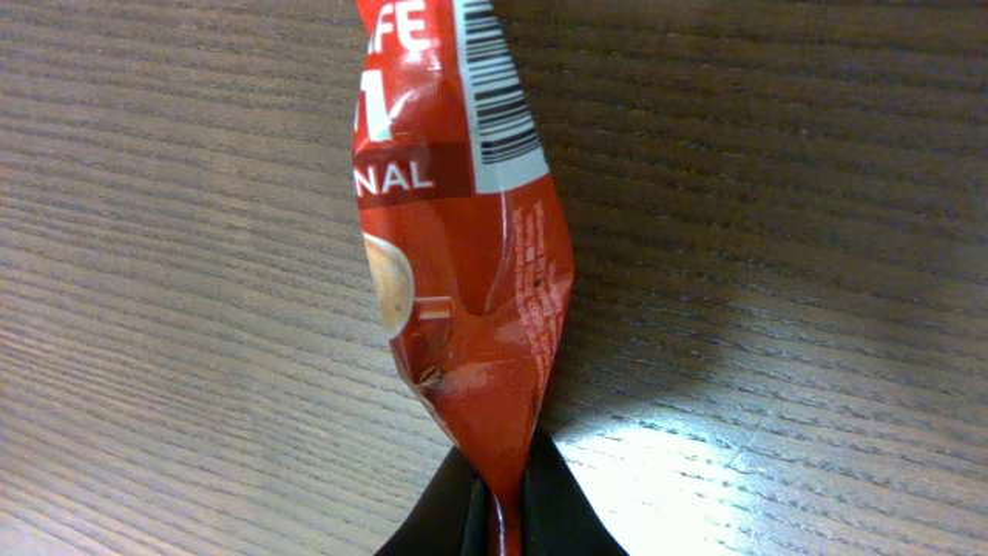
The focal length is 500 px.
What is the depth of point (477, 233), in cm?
6.6
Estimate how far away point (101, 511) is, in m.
0.155
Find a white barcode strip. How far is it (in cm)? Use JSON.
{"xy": [497, 93], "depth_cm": 6.4}
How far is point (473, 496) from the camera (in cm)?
7.1
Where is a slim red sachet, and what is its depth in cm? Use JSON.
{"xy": [462, 232], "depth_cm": 6.6}
